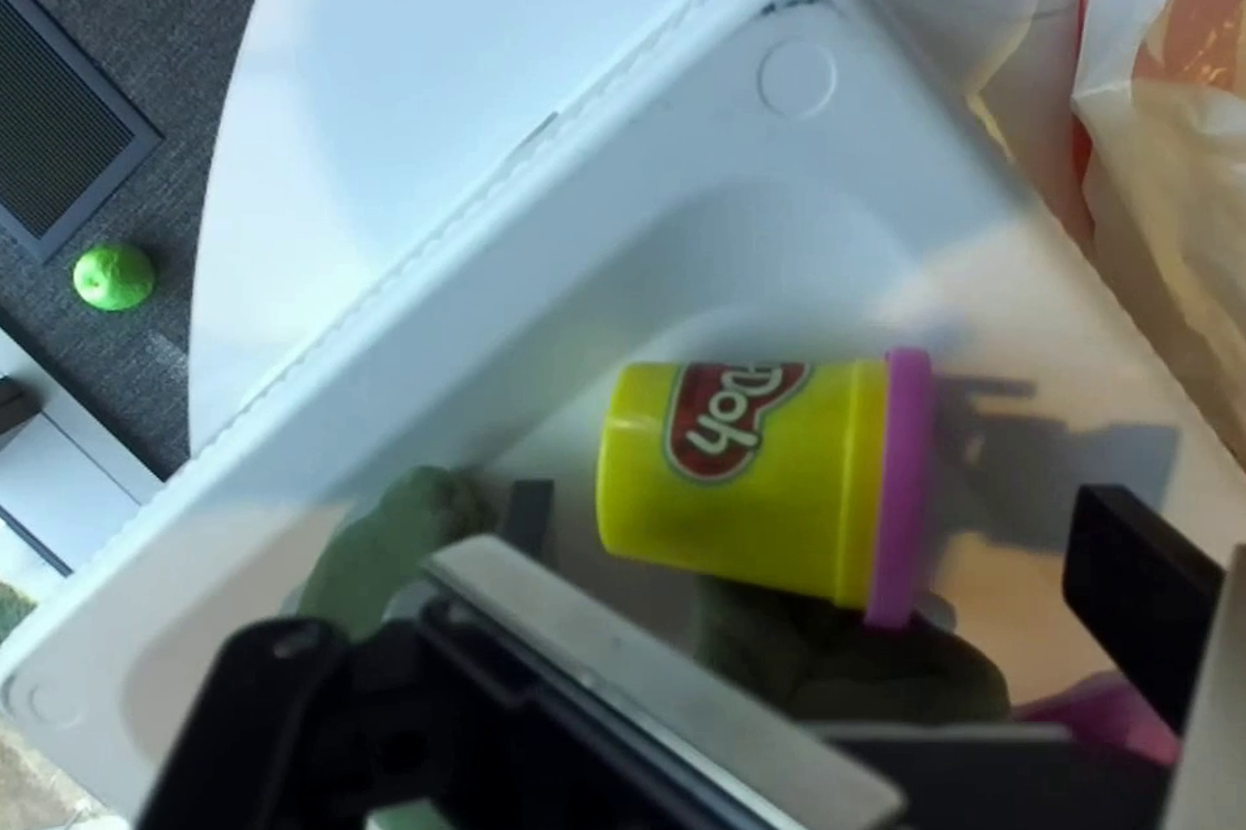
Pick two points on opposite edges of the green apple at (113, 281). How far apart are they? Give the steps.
True span: about 8.3 cm
Edges: (113, 243), (113, 311)
Apparent span = 311 - 243 = 68 px
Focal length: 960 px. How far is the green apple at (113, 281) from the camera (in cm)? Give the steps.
Depth = focal length * true span / apparent span = 960 * 8.3 / 68 = 117.2 cm
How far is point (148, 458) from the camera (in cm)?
134.5
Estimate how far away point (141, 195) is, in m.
1.216
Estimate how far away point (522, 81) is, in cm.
33.5
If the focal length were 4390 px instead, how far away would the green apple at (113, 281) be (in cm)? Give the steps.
Depth = focal length * true span / apparent span = 4390 * 8.3 / 68 = 535.8 cm
